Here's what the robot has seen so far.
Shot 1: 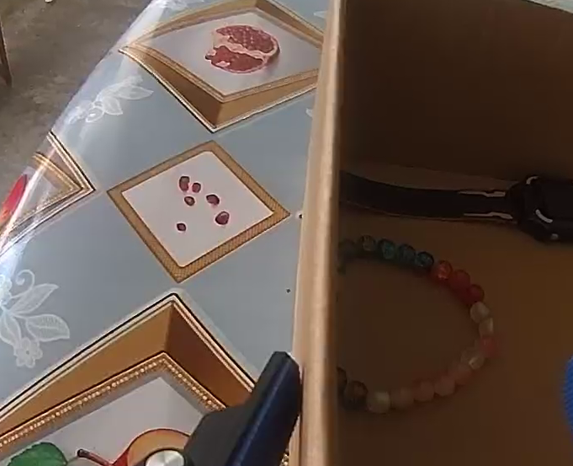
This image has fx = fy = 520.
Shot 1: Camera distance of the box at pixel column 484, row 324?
Approximately 21 centimetres

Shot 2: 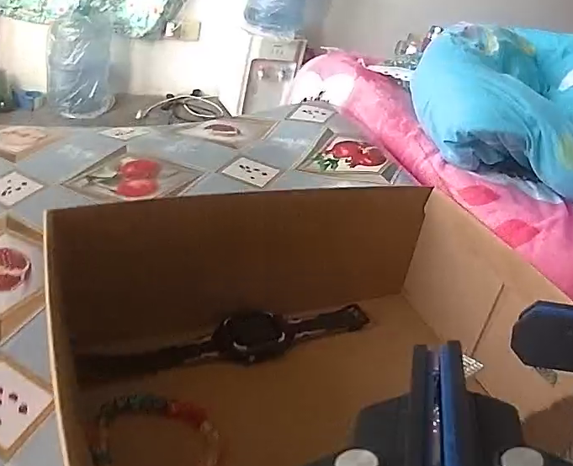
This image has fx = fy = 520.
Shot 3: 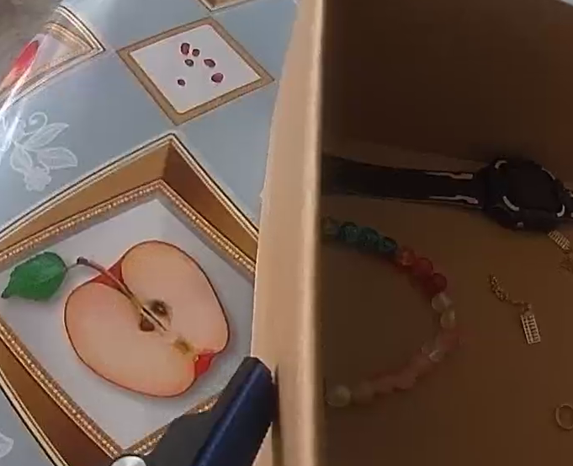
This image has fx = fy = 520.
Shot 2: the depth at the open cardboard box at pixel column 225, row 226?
Approximately 36 centimetres

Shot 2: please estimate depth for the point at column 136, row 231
Approximately 33 centimetres

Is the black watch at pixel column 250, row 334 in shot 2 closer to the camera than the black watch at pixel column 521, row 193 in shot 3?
No

